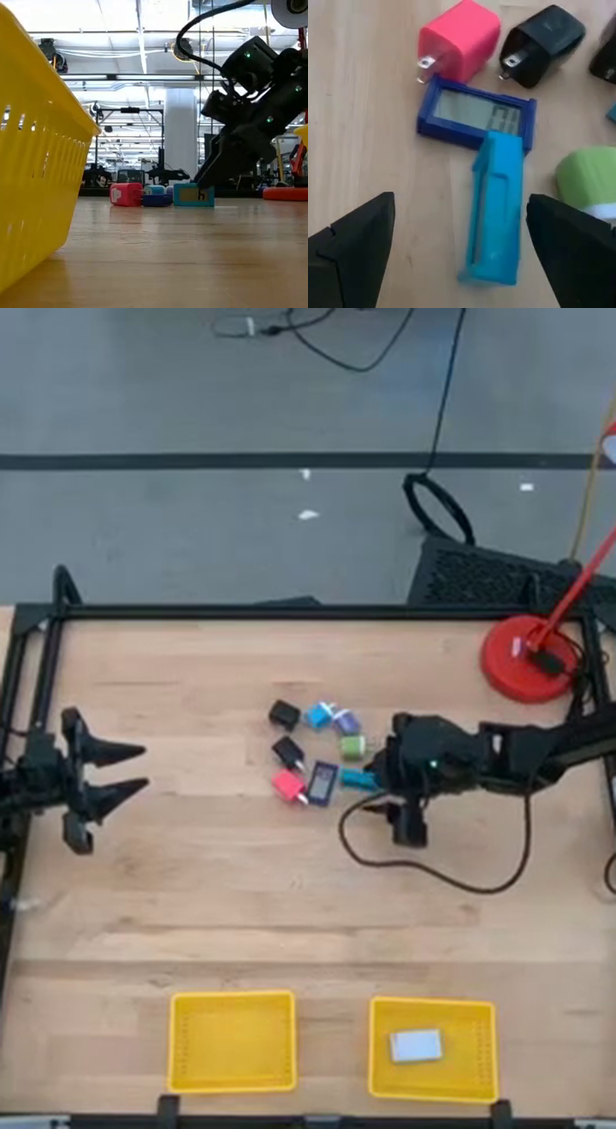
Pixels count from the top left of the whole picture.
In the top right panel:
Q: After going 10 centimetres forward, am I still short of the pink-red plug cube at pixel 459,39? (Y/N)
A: N.
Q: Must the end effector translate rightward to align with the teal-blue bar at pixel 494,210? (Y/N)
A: Y.
